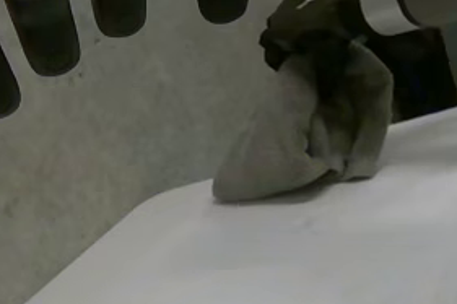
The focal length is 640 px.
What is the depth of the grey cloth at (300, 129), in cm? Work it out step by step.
True span ~ 12.9 cm
Edges: (287, 60), (312, 184)
Span in the image = sqrt((312 - 287)**2 + (184 - 60)**2) = 126 px
Distance = focal length * true span / span in the image = 640 * 12.9 / 126 = 65.5 cm
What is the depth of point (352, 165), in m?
0.65
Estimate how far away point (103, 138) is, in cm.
94.8
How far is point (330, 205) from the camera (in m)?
0.62
